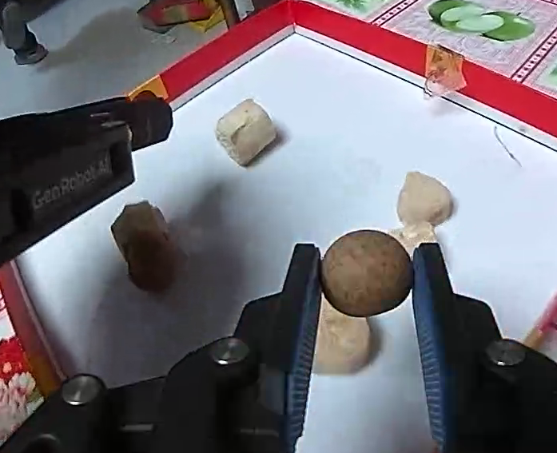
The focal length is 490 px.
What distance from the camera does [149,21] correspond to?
2143 millimetres

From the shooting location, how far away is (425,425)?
165 millimetres

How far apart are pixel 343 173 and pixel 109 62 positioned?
7.025ft

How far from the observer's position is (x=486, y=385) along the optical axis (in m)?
0.07

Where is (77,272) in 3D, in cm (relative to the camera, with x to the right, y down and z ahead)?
(-11.0, 2.8, 25.3)

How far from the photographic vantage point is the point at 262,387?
77mm

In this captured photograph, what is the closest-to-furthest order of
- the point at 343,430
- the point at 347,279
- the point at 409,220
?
the point at 347,279
the point at 343,430
the point at 409,220

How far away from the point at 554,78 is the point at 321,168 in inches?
6.24

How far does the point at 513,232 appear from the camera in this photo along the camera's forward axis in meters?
0.20

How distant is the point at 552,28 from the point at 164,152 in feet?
0.92

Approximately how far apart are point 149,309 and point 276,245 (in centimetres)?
6.9

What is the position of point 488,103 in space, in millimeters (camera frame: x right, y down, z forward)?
(113, -65, 243)

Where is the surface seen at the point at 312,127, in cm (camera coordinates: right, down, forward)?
(1.9, -5.6, 27.7)

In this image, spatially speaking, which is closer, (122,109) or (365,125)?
(122,109)

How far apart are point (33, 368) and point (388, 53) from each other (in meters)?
0.26

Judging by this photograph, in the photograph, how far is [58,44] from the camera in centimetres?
243.4

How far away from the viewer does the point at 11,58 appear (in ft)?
8.33

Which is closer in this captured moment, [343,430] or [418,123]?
[343,430]

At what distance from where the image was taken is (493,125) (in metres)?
0.24

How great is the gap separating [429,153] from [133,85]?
185.9 cm

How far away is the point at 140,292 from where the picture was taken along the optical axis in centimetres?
23.5

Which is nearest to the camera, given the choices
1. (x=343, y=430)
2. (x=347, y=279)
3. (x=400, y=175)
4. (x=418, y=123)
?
(x=347, y=279)

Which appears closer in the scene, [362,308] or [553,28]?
[362,308]
